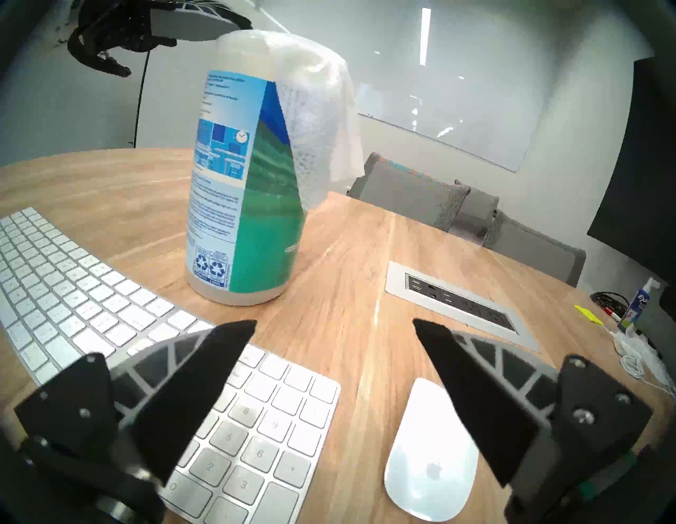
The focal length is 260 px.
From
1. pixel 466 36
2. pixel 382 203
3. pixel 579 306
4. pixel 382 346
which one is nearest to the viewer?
pixel 382 346

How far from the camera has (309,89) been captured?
155mm

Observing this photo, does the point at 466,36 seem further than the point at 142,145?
Yes

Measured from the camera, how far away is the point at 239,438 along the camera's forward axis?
12.6 centimetres

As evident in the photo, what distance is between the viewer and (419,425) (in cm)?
15.7

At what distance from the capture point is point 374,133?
240.3 cm

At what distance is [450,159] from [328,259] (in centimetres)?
238.0

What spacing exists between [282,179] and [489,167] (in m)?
2.624

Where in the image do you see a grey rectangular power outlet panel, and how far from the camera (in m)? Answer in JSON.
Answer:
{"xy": [461, 308], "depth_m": 0.372}

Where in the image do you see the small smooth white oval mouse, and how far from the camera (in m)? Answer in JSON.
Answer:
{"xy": [428, 465], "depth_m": 0.134}

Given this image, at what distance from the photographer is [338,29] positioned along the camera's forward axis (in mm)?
2167

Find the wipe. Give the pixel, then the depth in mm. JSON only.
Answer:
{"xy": [315, 121], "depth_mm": 164}

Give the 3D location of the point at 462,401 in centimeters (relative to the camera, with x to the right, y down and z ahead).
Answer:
(4.2, 4.8, 7.8)

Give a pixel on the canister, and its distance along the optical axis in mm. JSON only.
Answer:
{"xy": [245, 190], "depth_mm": 184}

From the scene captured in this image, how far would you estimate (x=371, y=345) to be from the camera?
24.1 centimetres

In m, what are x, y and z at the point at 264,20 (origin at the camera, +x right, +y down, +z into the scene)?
(-0.641, -2.159, 2.008)

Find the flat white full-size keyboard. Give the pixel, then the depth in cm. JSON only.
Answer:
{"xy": [110, 318], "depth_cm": 16.1}

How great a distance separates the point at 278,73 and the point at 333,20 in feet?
9.666

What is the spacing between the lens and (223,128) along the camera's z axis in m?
0.168

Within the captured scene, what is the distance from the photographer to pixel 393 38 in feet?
6.840

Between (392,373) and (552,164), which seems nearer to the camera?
(392,373)

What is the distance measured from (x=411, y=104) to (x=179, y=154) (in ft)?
7.228
